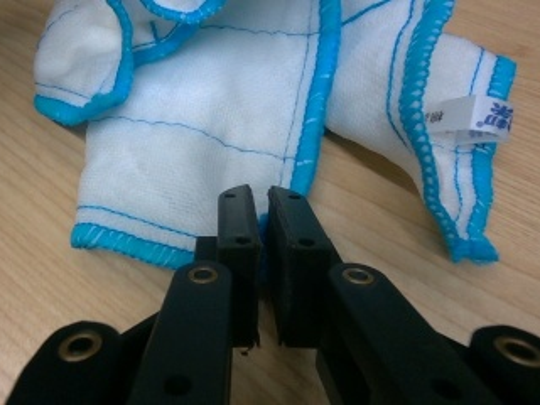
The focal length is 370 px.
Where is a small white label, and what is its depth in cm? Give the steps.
Location: (471, 118)
Edge pixels: (469, 97), (469, 142)
Span in pixels = 142 − 97 = 45 px
Actual span ≈ 1.2 cm
Depth = focal length × actual span / span in pixels = 370 × 1.2 / 45 = 9.9 cm
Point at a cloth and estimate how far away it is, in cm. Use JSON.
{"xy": [410, 68], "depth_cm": 8.2}
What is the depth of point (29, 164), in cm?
13.6
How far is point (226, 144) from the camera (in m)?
0.105
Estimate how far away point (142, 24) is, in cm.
11.8
